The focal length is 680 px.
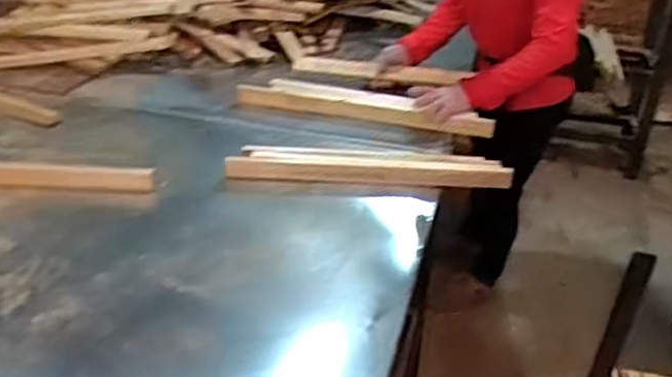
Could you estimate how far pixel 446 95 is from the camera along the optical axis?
1.513 m

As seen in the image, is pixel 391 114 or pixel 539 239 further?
pixel 539 239

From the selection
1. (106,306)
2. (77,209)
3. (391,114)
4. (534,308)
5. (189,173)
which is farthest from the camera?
(534,308)

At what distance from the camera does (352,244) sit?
3.987ft

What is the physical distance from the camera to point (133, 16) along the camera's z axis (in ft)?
5.999

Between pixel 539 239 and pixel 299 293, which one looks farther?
pixel 539 239

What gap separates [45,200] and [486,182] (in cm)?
82.6

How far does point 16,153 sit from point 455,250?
1252mm

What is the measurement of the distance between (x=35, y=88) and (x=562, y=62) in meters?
1.243

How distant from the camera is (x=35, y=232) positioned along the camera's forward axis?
1.160 meters

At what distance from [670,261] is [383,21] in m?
1.158

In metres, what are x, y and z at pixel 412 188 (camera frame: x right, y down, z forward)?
(0.152, 0.000, 1.347)

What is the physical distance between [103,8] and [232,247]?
974 millimetres

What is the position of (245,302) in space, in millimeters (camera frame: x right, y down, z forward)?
(-141, 176, 1054)

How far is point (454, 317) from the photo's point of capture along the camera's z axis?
80.95 inches

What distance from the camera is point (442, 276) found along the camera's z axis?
209.9cm

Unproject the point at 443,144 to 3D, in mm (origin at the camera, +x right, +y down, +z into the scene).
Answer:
(243, -100, 1532)

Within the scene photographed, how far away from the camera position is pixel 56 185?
1281 millimetres

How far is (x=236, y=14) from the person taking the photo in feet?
6.173

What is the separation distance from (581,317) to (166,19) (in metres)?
1.459

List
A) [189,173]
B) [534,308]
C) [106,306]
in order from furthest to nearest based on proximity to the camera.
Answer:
[534,308], [189,173], [106,306]

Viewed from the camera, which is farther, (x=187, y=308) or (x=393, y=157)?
(x=393, y=157)

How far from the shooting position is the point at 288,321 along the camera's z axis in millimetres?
1018
